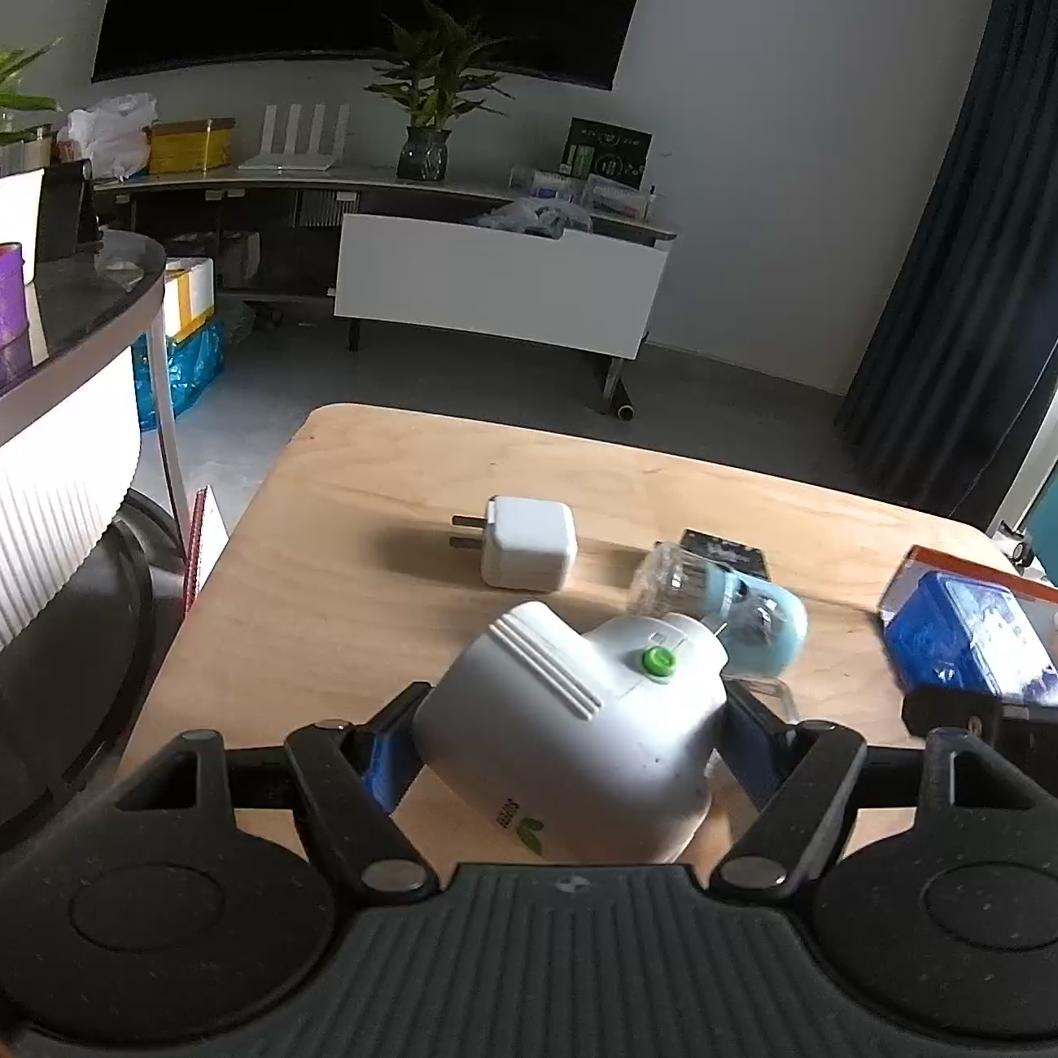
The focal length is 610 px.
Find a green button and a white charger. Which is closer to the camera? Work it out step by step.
Green button: at (658, 662), depth ≈ 11.8 cm
White charger: at (527, 544), depth ≈ 26.4 cm
Depths: 11.8 < 26.4
Closer to the camera: green button
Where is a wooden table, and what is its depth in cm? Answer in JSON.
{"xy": [320, 604], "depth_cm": 24.3}
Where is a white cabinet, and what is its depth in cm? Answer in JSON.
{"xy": [499, 285], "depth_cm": 100.3}
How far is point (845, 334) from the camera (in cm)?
150.8
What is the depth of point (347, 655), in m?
0.23
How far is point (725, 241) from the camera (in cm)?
135.7
